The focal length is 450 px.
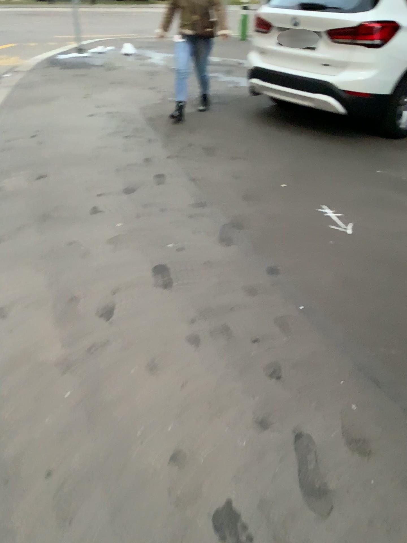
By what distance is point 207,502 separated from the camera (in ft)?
4.47

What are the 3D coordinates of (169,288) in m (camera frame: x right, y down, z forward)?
(-0.17, 0.12, 2.30)

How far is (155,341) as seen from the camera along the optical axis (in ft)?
6.46

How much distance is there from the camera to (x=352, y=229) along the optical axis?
2.88 meters

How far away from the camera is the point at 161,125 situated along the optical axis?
15.5ft

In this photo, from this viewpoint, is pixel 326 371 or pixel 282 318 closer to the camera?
pixel 326 371

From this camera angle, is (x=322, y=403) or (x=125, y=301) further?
(x=125, y=301)

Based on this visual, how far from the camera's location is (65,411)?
165cm

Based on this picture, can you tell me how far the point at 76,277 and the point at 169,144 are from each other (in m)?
2.23

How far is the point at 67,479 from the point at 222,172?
2737 millimetres

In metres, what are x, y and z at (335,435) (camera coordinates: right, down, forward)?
(0.46, 0.59, 1.56)

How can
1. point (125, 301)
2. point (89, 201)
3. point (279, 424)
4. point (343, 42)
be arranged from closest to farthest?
point (279, 424) → point (125, 301) → point (89, 201) → point (343, 42)

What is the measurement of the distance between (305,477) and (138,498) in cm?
53

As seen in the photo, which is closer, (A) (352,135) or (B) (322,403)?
(B) (322,403)

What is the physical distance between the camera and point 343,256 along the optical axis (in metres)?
2.58

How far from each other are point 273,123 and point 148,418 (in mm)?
4108

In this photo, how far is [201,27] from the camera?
182 inches

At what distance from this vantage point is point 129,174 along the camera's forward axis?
3566 mm

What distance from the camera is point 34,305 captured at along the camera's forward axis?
7.15 ft

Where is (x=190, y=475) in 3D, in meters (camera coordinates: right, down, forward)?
(-0.04, 0.67, 1.44)

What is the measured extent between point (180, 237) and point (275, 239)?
23.0 inches

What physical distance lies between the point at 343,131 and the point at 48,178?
308cm

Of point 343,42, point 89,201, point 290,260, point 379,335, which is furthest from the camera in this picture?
point 343,42
